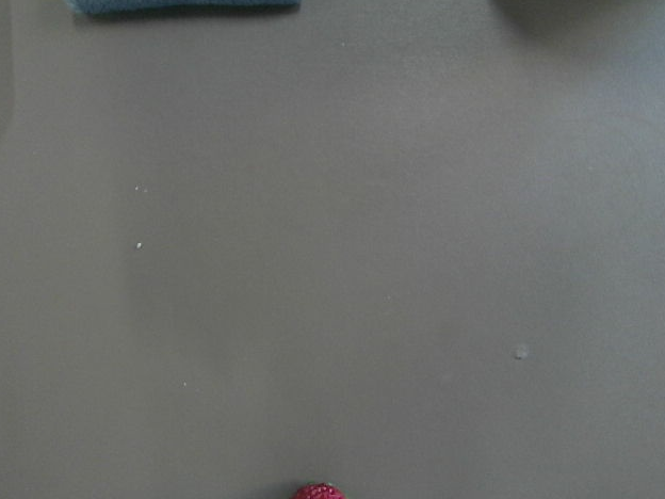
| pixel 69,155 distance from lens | 26cm |
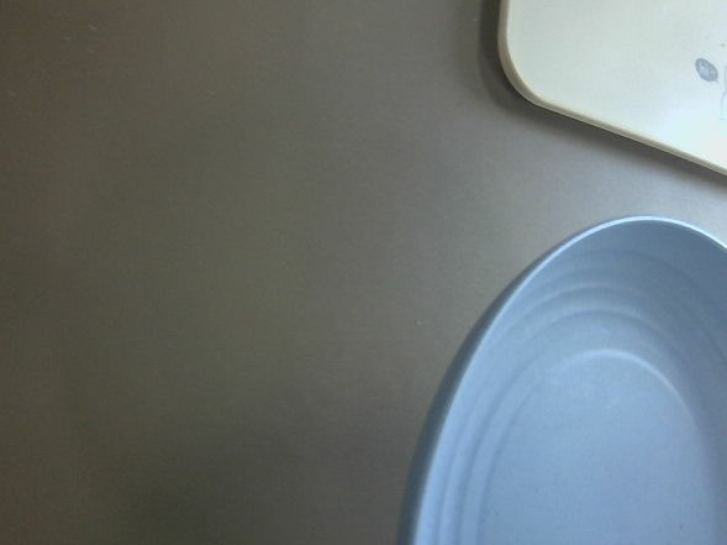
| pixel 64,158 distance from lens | 22cm |
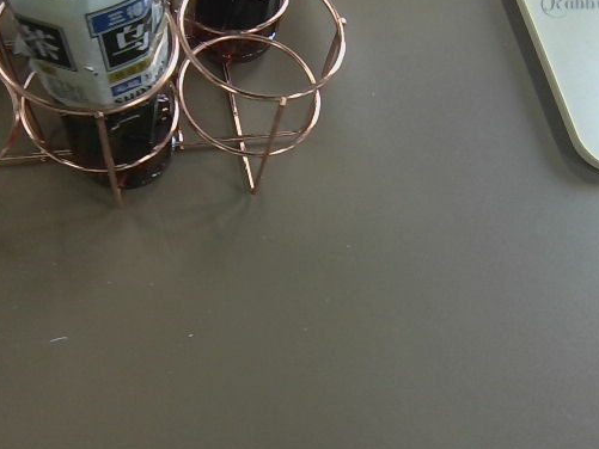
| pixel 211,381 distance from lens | 33cm |
